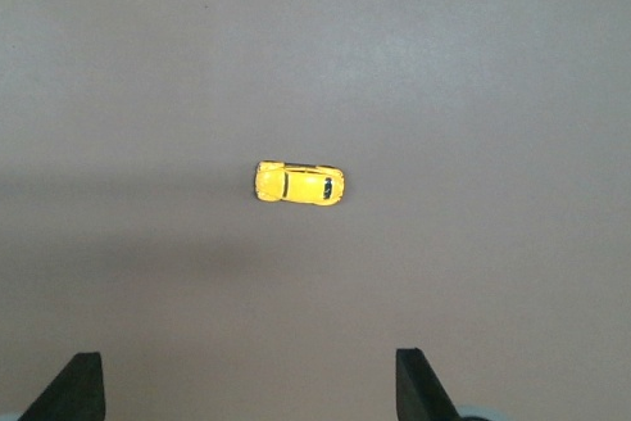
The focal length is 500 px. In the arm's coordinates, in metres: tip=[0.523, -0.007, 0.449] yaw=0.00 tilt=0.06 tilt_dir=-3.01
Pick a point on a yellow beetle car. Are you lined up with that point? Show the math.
Yellow beetle car: at (304, 184)
Spot straight below the gripper: (292, 184)
Error right in the picture: about 0.013 m
Error up in the picture: about 0.000 m
Picture right, in the arm's axes = (cos(yaw), sin(yaw)) = (cos(0.00), sin(0.00)) = (1.000, 0.000)
Picture up, in the arm's axes = (-sin(yaw), cos(yaw)) = (0.000, 1.000)
Move = error right * picture right + error up * picture up = 0.013 * (1.000, 0.000) + 0.000 * (0.000, 1.000) = (0.013, 0.000) m
New position = tip + move = (0.523, -0.007) + (0.013, 0.000) = (0.536, -0.007) m
Length of the move = sqrt(0.013^2 + 0.000^2) = 0.013 m
Lined up (within 0.02 m)? 0.013 < 0.02, so yes
